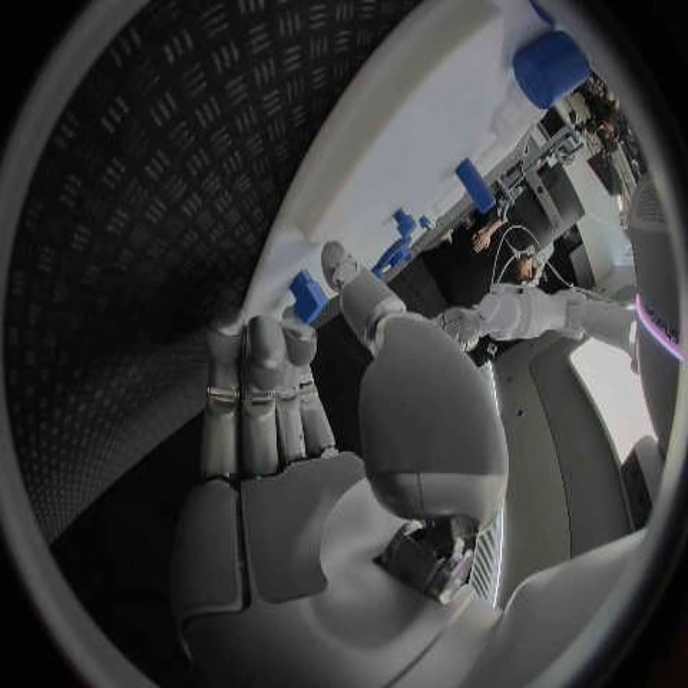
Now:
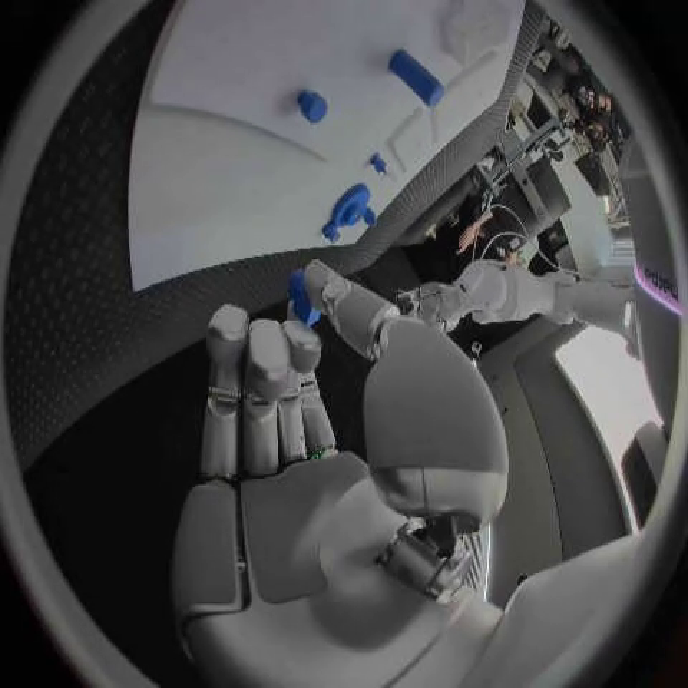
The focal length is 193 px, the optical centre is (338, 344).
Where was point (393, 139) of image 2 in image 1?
[439, 199]
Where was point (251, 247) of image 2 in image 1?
hidden
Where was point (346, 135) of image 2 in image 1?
[409, 209]
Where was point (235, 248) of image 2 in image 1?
hidden
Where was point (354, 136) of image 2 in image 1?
[414, 207]
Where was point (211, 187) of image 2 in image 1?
[313, 267]
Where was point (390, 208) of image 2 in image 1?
[421, 236]
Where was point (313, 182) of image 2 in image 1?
[377, 244]
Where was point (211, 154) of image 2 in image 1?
[322, 247]
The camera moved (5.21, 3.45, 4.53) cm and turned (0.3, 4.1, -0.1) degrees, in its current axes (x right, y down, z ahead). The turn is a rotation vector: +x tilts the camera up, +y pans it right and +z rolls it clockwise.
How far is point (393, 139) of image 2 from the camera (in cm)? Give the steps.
In image 1: (439, 199)
Lens distortion: too large to triangulate
Depth ≈ 16.1 cm
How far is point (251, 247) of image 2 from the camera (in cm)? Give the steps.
In image 1: hidden, so can't triangulate
Depth ≈ 17.4 cm
